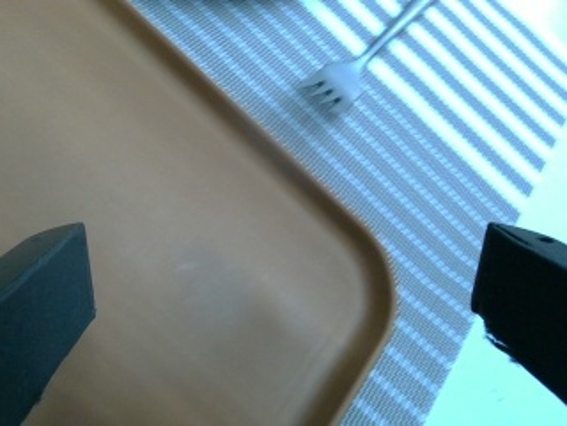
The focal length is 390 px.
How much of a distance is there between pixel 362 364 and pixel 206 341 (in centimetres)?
5.9

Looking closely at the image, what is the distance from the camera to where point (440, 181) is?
8.16 inches

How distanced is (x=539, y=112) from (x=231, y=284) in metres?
0.235

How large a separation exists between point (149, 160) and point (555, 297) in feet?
0.427

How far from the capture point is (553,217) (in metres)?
0.236

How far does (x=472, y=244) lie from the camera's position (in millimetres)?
203

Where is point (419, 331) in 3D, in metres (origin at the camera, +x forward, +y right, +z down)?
(0.176, 0.059, 0.052)

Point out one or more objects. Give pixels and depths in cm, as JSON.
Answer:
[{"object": "fork", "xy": [337, 82], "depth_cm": 19.5}]

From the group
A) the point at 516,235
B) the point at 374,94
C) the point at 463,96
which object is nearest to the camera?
the point at 516,235

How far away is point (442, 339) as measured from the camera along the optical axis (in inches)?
7.05

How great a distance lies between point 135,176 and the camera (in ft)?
0.471

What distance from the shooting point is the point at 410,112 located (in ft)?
0.703

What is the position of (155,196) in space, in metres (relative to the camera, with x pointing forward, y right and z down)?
(0.144, -0.049, -0.006)

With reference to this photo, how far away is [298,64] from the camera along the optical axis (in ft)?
0.635

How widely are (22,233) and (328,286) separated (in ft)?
0.381

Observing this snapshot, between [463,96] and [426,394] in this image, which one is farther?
[463,96]

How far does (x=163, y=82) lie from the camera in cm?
15.9
